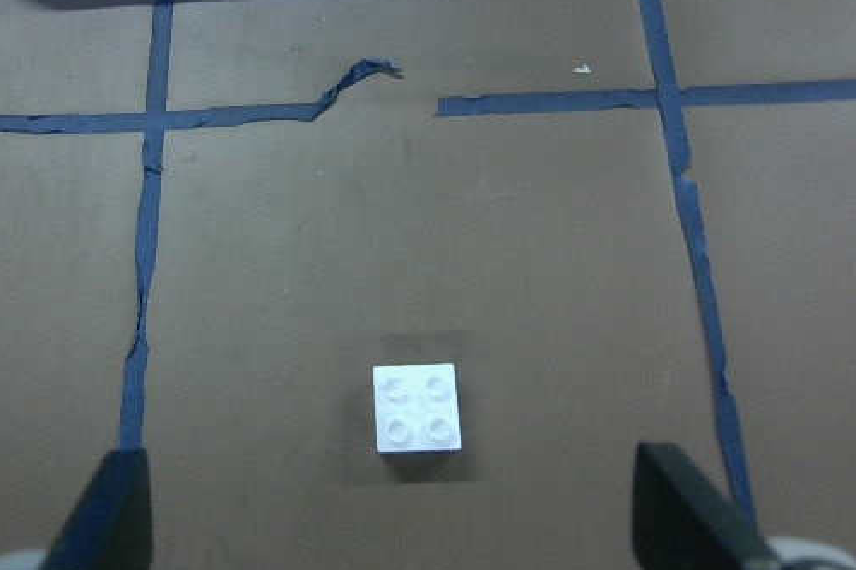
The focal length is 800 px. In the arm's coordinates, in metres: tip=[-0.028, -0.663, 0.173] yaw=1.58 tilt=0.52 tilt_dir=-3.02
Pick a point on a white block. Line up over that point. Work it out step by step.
White block: at (415, 394)
Spot straight below the gripper: (392, 493)
Offset right in the image ≈ 0.011 m
Offset up in the image ≈ 0.035 m
Image right, in the arm's axes = (cos(yaw), sin(yaw)) = (cos(1.58), sin(1.58)) = (-0.009, 1.000)
Image up, in the arm's axes = (-sin(yaw), cos(yaw)) = (-1.000, -0.009)
Move = offset right × image right + offset up × image up = 0.011 × (-0.009, 1.000) + 0.035 × (-1.000, -0.009) = (-0.035, 0.011) m
New position = tip + move = (-0.028, -0.663) + (-0.035, 0.011) = (-0.063, -0.652) m
Distance to move = √((-0.035)² + 0.011²) = 0.037 m
Lined up before moving (within 0.02 m)? 0.037 ≥ 0.02, so no
